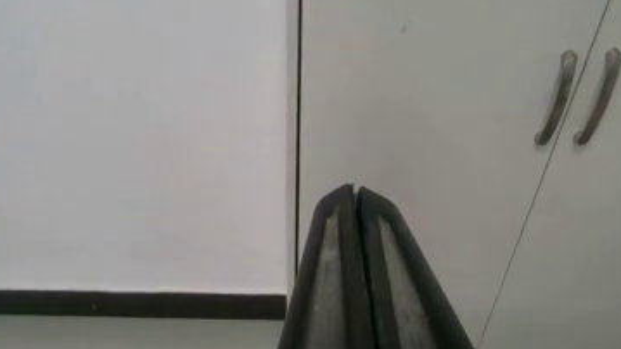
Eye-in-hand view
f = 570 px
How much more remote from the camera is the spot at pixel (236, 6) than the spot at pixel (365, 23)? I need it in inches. 12 inches.
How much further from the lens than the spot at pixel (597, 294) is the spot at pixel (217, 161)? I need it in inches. 9 inches.
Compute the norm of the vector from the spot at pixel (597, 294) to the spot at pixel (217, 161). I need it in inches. 25 inches.
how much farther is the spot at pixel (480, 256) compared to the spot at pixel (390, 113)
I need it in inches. 5 inches.
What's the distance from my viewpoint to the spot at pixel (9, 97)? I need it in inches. 36 inches.
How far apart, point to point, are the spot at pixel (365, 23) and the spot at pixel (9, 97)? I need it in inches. 26 inches.
